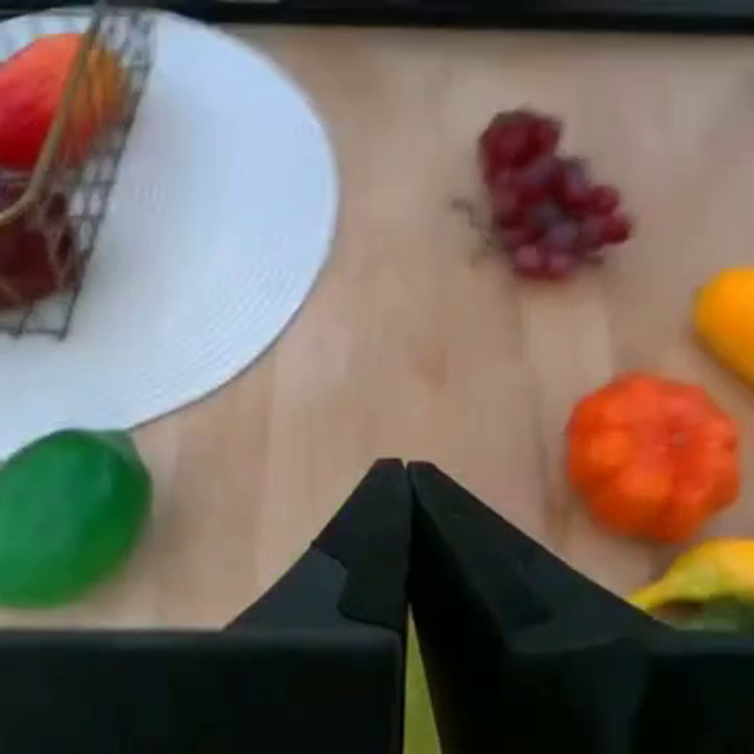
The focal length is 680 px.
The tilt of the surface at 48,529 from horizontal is 15°.
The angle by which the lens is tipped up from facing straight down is 29°.
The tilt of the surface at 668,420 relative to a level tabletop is 4°.
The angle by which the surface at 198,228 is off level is 1°.
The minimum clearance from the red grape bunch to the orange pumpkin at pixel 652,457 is 3.7 inches.
